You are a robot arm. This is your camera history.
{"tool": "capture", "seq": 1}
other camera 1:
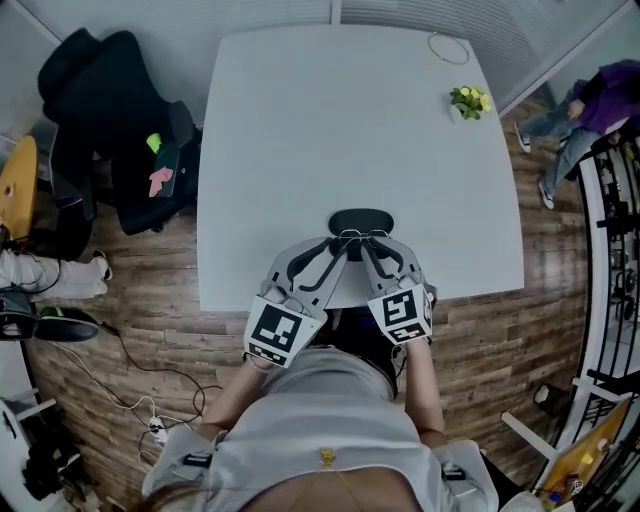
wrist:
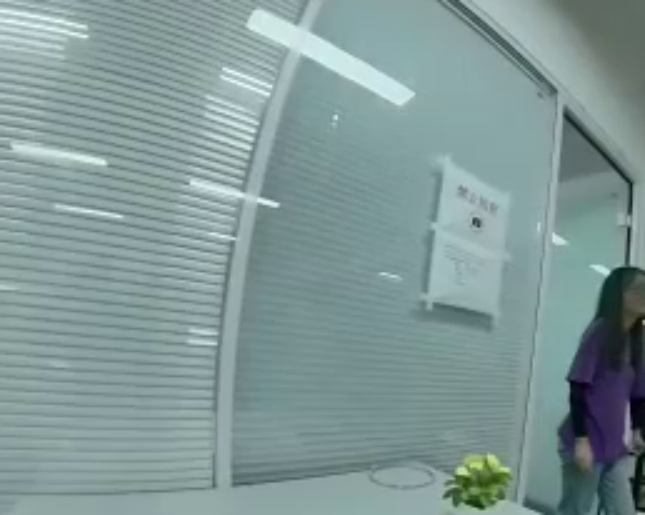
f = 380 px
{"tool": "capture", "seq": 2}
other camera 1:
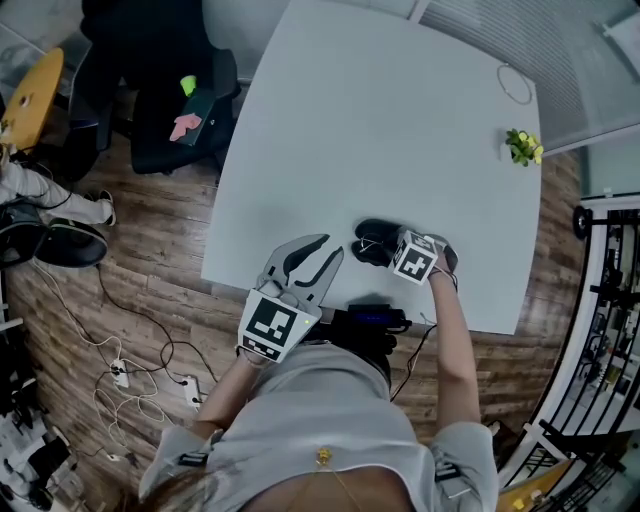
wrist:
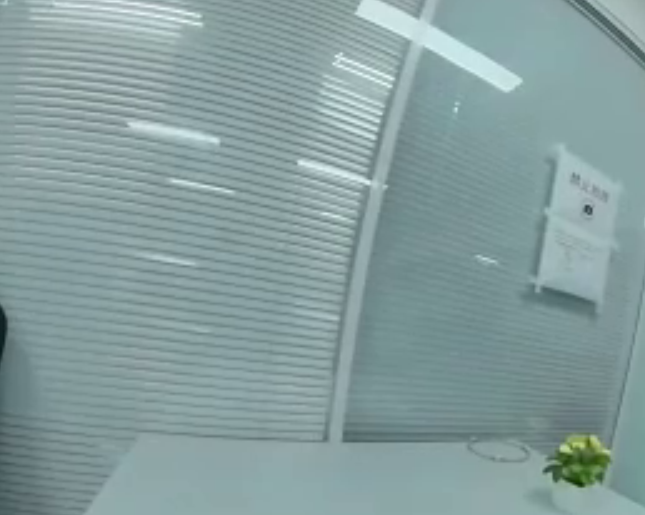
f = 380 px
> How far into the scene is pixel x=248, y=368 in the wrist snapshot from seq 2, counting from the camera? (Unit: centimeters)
85.4 cm
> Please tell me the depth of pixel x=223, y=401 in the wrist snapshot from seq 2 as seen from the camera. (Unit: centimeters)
83.9 cm
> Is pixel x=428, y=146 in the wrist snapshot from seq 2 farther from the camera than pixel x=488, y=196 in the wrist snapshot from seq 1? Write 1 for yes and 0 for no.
0
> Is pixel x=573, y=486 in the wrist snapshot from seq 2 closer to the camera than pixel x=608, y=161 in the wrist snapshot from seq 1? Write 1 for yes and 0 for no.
1
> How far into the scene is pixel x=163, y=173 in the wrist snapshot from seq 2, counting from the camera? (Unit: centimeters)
86.4 cm
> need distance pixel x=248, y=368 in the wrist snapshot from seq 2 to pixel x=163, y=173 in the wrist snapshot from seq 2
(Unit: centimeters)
44.3 cm
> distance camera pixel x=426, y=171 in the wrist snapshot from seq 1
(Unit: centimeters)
113.5 cm
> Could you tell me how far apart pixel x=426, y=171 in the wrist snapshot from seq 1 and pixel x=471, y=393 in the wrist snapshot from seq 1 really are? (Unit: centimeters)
71.6 cm
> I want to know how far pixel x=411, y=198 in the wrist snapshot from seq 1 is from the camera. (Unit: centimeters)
110.0 cm
